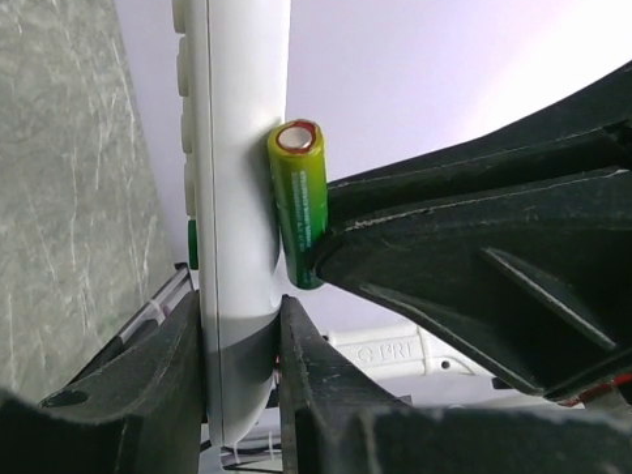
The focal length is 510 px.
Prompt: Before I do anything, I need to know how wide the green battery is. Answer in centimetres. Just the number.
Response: 1.0

